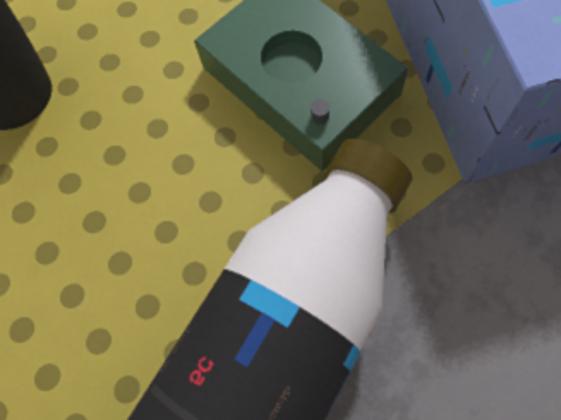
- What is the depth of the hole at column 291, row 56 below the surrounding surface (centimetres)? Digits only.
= 1
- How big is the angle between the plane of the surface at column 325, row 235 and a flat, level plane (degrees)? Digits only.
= 24
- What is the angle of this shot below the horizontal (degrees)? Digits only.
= 71
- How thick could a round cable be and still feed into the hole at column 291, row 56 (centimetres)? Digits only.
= 3
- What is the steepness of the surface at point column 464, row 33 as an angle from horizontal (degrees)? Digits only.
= 90
